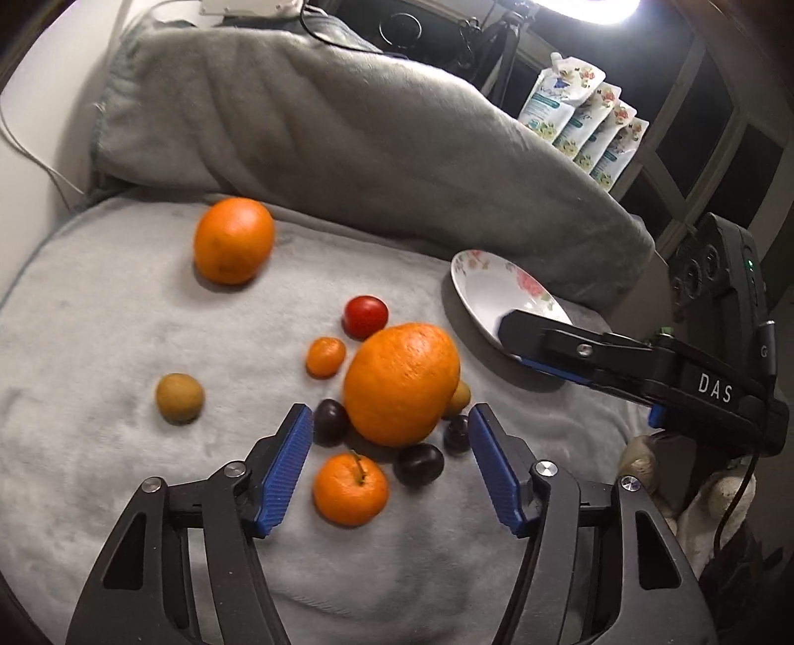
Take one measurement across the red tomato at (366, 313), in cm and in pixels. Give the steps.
True span ≈ 3.6 cm
Edges: (343, 329), (384, 302)
Span in the image = √((384 − 343)² + (329 − 302)²) = 49 px
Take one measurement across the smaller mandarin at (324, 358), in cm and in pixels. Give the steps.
True span ≈ 2.9 cm
Edges: (317, 379), (332, 337)
Span in the image = √((332 − 317)² + (379 − 337)²) = 45 px
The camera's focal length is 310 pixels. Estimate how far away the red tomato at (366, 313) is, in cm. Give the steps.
Distance = focal length × true span / span in the image = 310 × 3.6 / 49 = 22.8 cm
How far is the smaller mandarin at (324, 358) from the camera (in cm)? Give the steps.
Distance = focal length × true span / span in the image = 310 × 2.9 / 45 = 20.0 cm
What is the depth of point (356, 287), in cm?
26.5
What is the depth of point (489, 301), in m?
0.329
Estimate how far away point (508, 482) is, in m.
0.072
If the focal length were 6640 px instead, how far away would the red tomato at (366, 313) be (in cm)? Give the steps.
Distance = focal length × true span / span in the image = 6640 × 3.6 / 49 = 487.8 cm
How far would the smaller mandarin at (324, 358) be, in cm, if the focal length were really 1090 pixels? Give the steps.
Distance = focal length × true span / span in the image = 1090 × 2.9 / 45 = 70.2 cm
